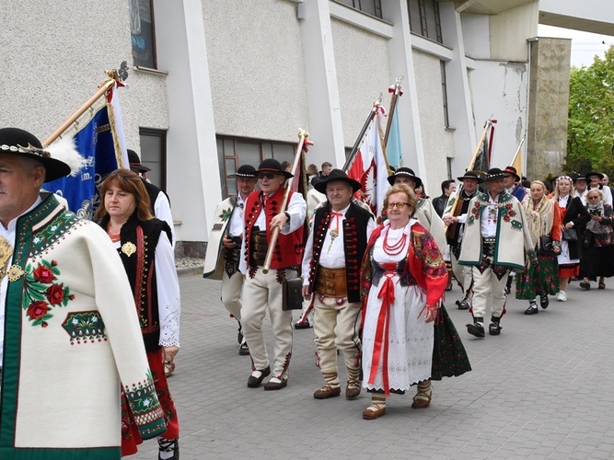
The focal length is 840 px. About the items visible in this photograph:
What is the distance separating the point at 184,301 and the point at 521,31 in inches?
1088

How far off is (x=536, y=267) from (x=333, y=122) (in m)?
11.3

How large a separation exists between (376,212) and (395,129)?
5.60 feet

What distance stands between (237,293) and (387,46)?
20943mm

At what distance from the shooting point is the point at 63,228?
3165 mm

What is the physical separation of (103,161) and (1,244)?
2975 millimetres

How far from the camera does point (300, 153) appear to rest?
7.99 m

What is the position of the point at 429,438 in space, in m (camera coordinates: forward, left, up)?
(5.75, -0.84, -1.43)

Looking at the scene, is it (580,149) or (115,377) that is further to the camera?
(580,149)

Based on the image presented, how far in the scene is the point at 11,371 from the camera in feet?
10.0

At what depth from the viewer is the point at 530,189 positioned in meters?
12.6

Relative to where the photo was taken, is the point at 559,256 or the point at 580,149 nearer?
the point at 559,256

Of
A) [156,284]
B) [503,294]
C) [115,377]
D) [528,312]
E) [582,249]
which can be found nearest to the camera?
[115,377]

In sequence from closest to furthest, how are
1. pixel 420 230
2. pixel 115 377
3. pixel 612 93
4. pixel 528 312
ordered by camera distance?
pixel 115 377 → pixel 420 230 → pixel 528 312 → pixel 612 93

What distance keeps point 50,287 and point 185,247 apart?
1539 centimetres

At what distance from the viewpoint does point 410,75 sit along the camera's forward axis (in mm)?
28150

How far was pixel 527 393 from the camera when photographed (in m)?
6.98

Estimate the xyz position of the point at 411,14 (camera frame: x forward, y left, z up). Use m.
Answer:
(30.08, -3.73, 7.74)

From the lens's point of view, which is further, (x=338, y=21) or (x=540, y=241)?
(x=338, y=21)

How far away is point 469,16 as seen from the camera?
35.5 m

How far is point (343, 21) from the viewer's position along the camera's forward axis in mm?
24833

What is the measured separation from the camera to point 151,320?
4800 millimetres

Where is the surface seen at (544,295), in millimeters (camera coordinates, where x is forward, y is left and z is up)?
(12016, -3408, -945)
